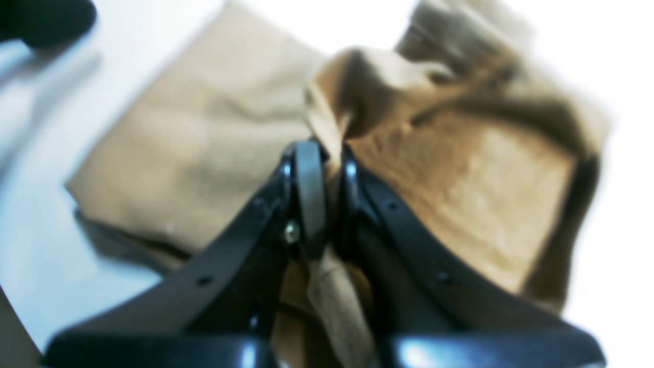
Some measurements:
Judging by depth only, is the surface at <99, 53> nearer to the viewer than the surface at <48, 258>? Answer: nope
Judging by depth only, is the surface at <401, 245> nearer to the viewer than the surface at <49, 267>? Answer: yep
Judging by depth only, is the surface at <251, 221> nearer to the viewer than the surface at <633, 277>? Answer: yep
The surface at <491, 350> from the surface at <48, 258>, distance? Reply in plain English. Answer: Around 203 mm.
Would you say the surface at <491, 350> lies more than 24 mm from where the camera is? Answer: yep
